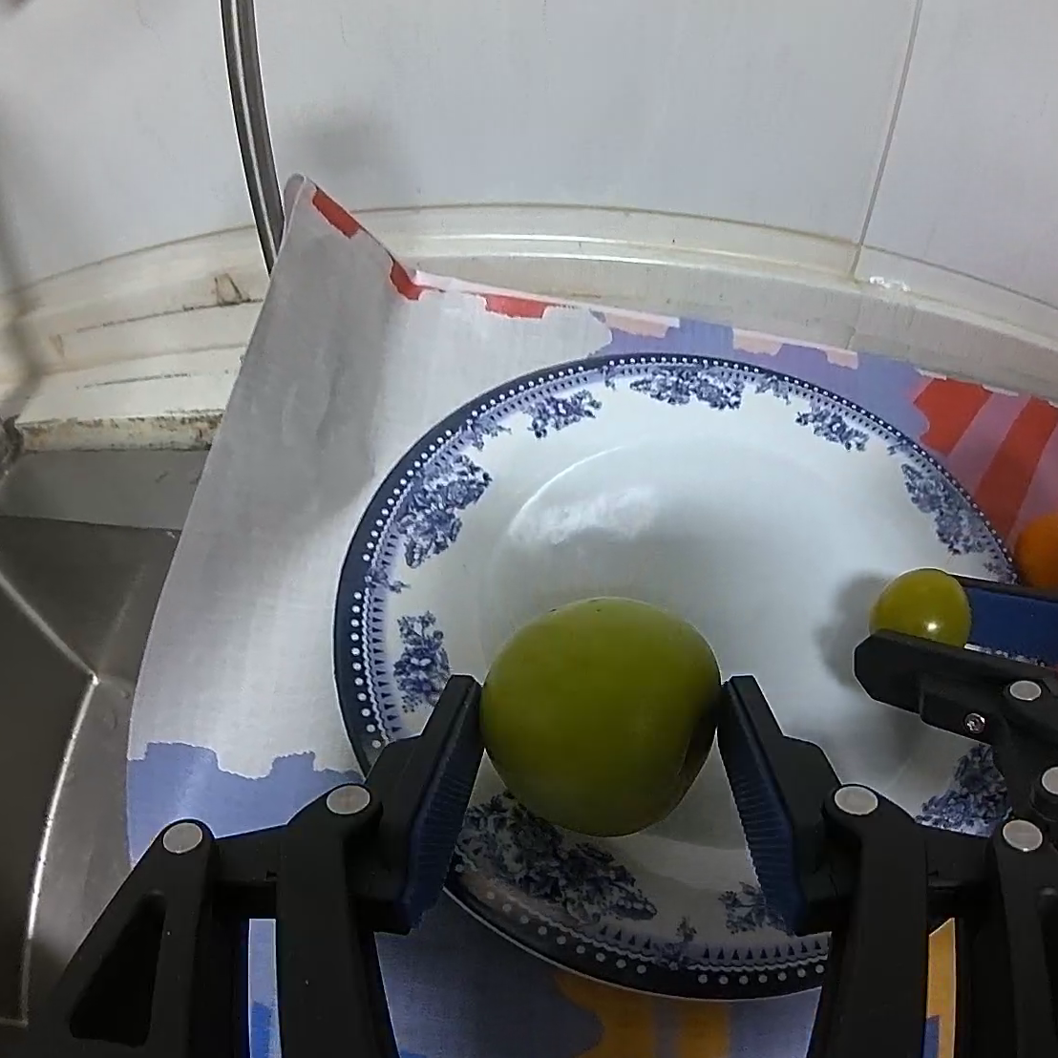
For someone facing the camera, would it be right to tell them the green apple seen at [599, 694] is on their left compared to the small green fruit seen at [922, 604]? Format: JSON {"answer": "no"}
To guard the green apple against a sideways collision with the small green fruit seen at [922, 604], on which side of the green apple should a bumper go, left or right? Format: JSON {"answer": "right"}
Scanning this image left to right, as in English, would you reach the blue-rimmed white plate seen at [737, 497] after or before the centre? Format: JSON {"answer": "after"}
